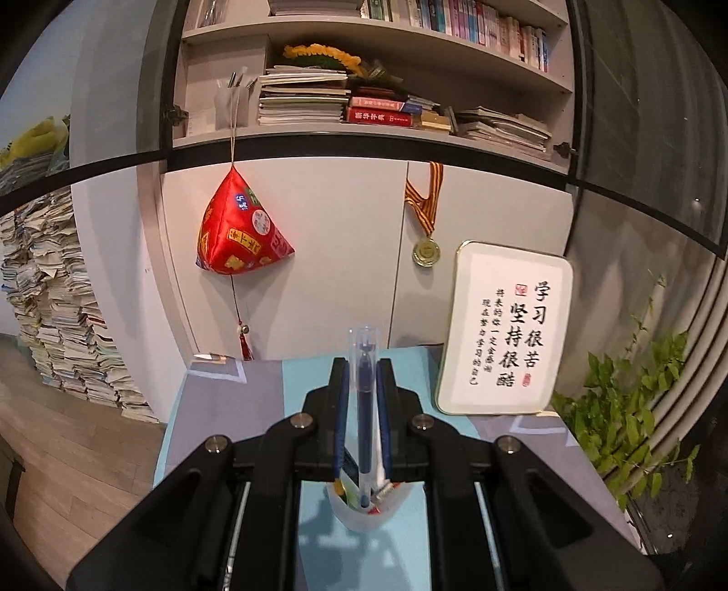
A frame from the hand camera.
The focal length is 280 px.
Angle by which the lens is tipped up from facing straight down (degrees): 60
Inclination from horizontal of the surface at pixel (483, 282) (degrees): 65
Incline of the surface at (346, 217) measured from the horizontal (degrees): 88
